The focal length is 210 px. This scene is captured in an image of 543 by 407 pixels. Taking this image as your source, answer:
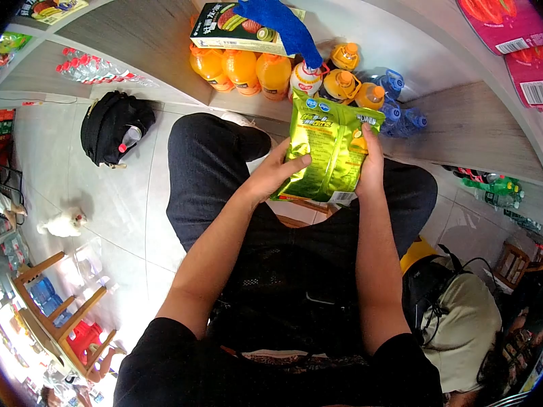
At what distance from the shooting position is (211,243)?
0.319 m

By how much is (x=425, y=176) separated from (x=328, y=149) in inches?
10.53

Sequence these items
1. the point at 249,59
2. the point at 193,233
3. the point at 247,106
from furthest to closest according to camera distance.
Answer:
1. the point at 247,106
2. the point at 249,59
3. the point at 193,233

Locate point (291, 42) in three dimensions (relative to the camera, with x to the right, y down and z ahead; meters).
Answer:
(0.036, -0.307, 0.311)

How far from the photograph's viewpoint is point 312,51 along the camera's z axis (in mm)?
319

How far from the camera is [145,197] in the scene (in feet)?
2.916

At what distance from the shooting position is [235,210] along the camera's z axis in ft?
1.090

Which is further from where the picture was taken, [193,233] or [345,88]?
[345,88]

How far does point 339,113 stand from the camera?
0.932 ft

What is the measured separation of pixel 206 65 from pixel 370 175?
49.6 cm

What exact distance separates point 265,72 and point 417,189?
1.446 ft

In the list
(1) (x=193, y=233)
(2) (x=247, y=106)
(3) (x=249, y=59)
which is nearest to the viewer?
(1) (x=193, y=233)

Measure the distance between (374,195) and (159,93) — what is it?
3.035ft

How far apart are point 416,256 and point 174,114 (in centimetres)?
125.3

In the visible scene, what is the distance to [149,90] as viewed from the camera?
71.1cm

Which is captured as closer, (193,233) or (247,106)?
(193,233)

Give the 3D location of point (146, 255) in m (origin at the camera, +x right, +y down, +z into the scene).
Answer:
(-0.688, 0.291, 0.972)

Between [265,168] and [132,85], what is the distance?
0.857 m

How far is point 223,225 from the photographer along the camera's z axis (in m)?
0.326

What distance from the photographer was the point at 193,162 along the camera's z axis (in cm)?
34.1

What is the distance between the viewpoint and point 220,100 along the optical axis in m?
0.713

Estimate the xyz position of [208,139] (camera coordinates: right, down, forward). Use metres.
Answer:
(-0.114, -0.115, 0.353)
